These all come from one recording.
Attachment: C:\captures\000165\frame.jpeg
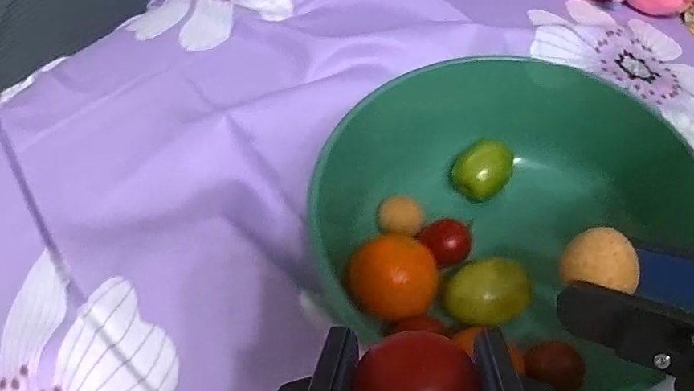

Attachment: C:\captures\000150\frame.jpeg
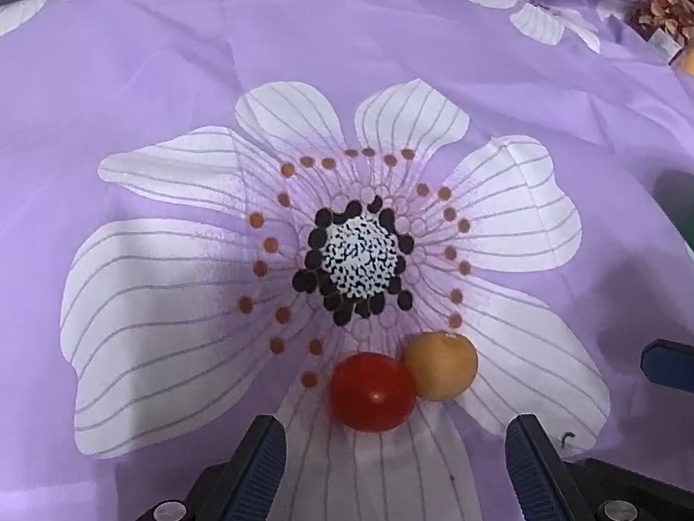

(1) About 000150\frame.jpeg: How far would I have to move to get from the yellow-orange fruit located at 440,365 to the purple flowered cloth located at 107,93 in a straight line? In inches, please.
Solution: 8.9 inches
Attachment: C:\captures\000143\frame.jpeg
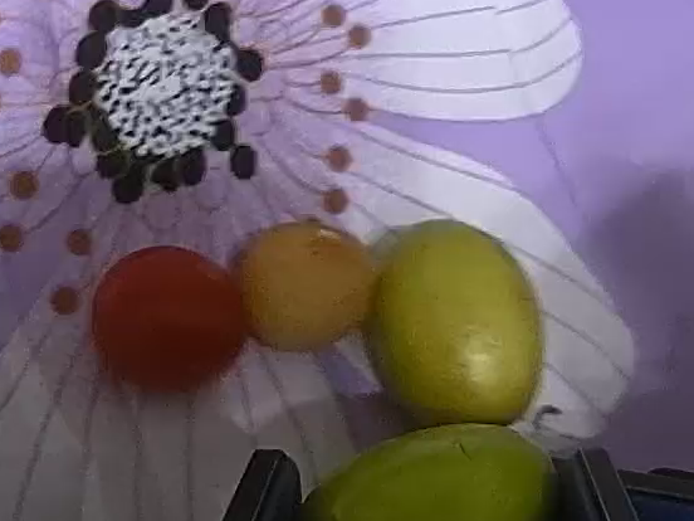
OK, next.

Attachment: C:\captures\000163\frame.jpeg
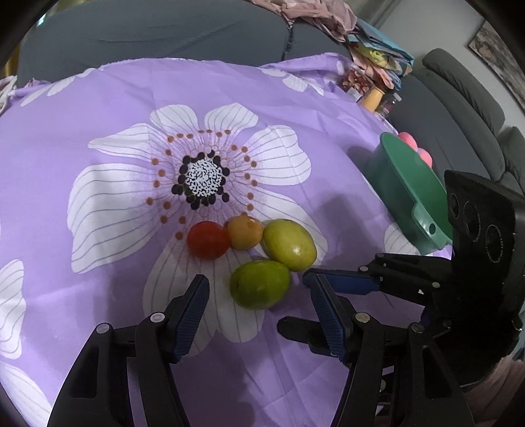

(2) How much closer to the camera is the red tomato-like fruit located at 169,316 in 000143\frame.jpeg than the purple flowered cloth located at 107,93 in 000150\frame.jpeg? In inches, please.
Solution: 2.5 inches
